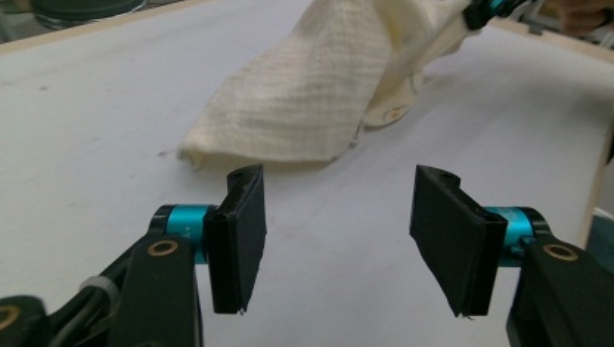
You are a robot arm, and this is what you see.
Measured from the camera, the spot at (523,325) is 2.7in away.
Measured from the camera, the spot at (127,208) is 8.1in away.
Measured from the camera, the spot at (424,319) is 6.7in away.
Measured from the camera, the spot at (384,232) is 8.1in away.
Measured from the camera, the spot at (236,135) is 8.6in away.
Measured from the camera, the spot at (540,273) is 2.4in away.
